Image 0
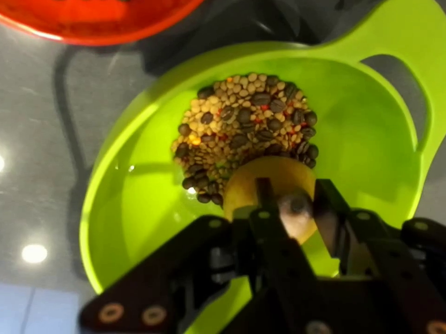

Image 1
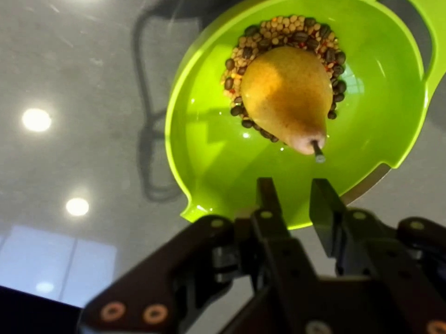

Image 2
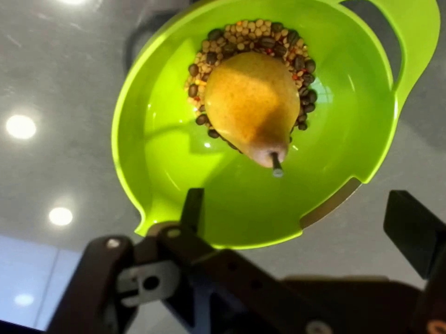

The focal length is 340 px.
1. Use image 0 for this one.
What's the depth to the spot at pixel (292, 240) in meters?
0.104 m
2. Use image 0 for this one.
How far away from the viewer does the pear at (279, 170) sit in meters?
0.199 m
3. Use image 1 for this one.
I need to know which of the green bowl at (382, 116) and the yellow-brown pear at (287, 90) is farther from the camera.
the green bowl
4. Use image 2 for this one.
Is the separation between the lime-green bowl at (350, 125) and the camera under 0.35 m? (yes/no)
yes
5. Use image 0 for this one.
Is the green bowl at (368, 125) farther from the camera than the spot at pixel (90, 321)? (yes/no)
yes
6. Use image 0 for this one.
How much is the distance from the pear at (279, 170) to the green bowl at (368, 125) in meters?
0.063 m
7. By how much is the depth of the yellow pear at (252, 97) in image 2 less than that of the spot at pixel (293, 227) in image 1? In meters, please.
0.076 m
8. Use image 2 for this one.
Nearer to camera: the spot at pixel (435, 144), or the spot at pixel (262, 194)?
the spot at pixel (262, 194)
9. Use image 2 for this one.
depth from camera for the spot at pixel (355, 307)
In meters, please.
0.085 m
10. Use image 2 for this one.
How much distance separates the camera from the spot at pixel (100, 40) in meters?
0.254 m
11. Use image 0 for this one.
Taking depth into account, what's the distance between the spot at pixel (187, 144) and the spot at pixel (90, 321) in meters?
0.161 m
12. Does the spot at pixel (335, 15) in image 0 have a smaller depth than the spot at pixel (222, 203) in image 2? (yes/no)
yes
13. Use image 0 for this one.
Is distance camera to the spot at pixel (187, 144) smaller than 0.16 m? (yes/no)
no
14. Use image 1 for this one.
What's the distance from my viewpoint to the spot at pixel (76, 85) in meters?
0.286 m
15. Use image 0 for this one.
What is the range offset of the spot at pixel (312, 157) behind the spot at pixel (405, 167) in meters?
0.054 m
